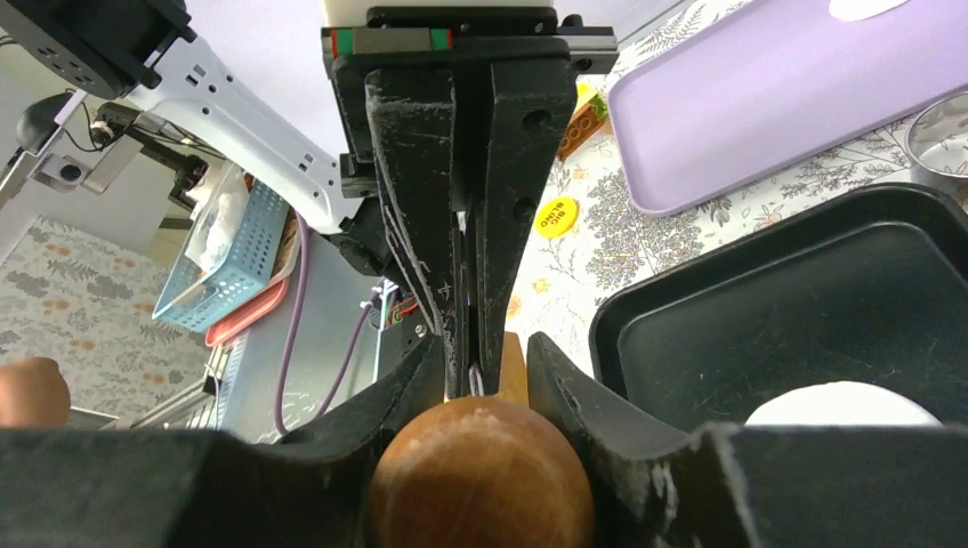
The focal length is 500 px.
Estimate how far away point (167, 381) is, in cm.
203.5
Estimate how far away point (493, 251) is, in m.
0.16
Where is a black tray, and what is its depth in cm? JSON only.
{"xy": [824, 301], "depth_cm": 32.5}
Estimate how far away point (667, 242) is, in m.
0.43
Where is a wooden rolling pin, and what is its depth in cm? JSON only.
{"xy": [478, 484], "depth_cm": 6.6}
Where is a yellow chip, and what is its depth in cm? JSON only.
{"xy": [556, 217], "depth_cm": 52.2}
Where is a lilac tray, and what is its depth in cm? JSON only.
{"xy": [788, 79], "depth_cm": 43.5}
